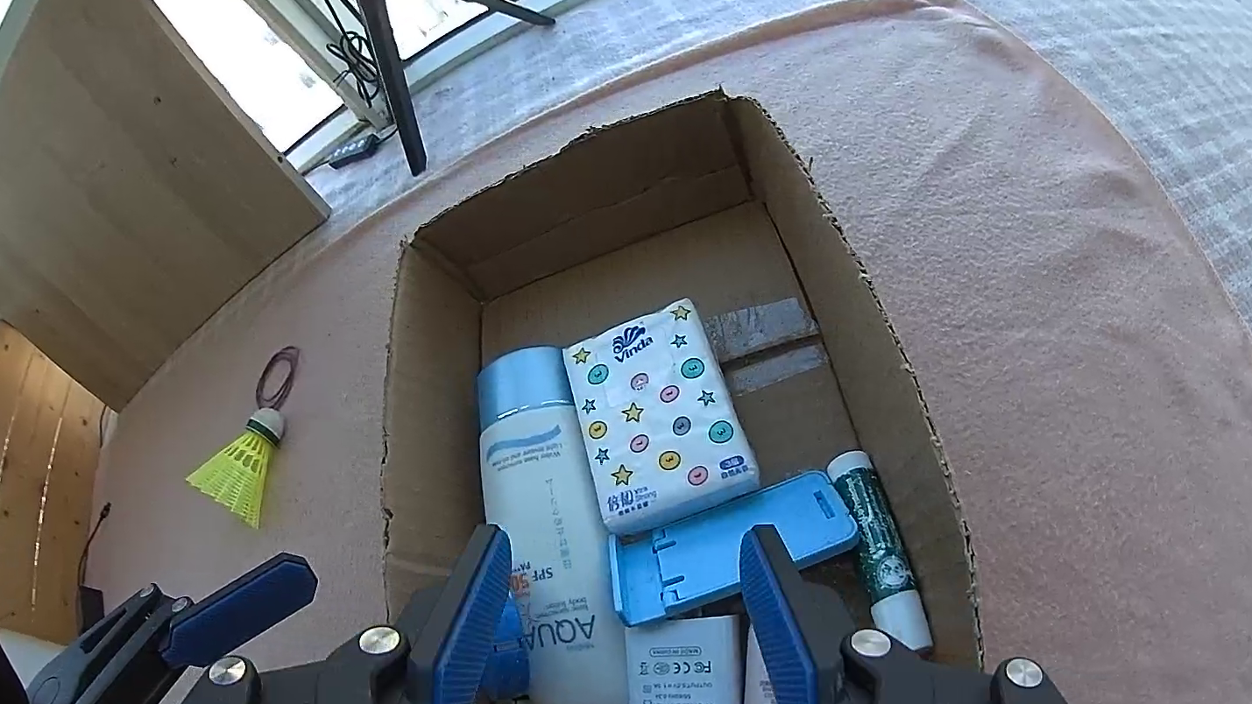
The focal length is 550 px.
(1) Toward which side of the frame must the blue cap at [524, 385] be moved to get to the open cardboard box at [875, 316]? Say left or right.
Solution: right
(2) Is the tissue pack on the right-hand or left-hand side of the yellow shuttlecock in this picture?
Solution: right
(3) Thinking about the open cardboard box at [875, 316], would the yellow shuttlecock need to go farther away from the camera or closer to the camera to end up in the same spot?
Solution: closer
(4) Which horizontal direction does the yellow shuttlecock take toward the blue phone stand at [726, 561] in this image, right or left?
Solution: right
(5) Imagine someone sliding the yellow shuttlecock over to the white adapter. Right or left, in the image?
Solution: right
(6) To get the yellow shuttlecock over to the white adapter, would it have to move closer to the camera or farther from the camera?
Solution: closer
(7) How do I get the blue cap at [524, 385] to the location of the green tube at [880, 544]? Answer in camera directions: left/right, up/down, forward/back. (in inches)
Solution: right 4.4, down 1.9, back 2.3
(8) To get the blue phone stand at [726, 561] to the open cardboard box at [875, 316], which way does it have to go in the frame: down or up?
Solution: up
